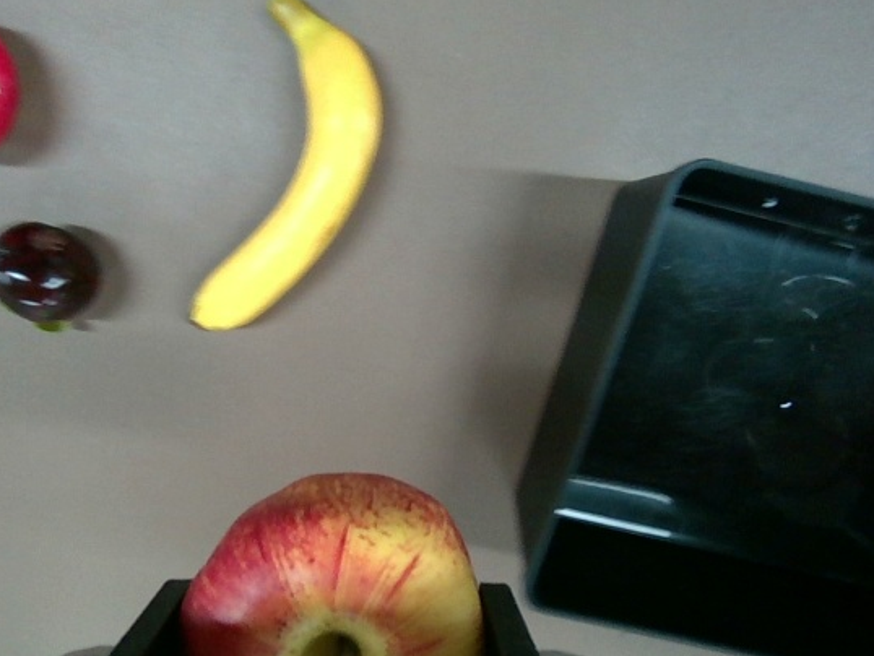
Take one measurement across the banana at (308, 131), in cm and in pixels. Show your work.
True span ≈ 15.9 cm
Opposite edges: (263, 312), (335, 26)
Span in pixels = √((335 − 263)² + (312 − 26)²) = 295 px
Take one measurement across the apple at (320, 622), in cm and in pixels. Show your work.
True span ≈ 6.5 cm
Opposite edges: (181, 622), (481, 622)
Span in pixels = 481 − 181 = 300 px
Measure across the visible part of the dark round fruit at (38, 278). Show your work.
True span ≈ 5.6 cm
Opposite edges: (20, 315), (63, 230)
Span in pixels = √((63 − 20)² + (315 − 230)²) = 95 px
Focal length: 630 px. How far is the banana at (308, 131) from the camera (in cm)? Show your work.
Depth = focal length × true span ÷ span in pixels = 630 × 15.9 ÷ 295 = 34.0 cm
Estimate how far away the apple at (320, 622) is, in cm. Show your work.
Depth = focal length × true span ÷ span in pixels = 630 × 6.5 ÷ 300 = 13.7 cm
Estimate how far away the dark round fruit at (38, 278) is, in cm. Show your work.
Depth = focal length × true span ÷ span in pixels = 630 × 5.6 ÷ 95 = 37.1 cm
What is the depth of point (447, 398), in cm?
41.7
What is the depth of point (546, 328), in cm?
39.8
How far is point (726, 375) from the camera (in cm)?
40.0
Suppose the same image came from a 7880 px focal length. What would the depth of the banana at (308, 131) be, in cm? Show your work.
Depth = focal length × true span ÷ span in pixels = 7880 × 15.9 ÷ 295 = 424.7 cm
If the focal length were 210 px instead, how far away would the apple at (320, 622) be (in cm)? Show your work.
Depth = focal length × true span ÷ span in pixels = 210 × 6.5 ÷ 300 = 4.5 cm
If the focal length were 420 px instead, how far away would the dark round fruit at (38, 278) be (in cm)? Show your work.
Depth = focal length × true span ÷ span in pixels = 420 × 5.6 ÷ 95 = 24.8 cm
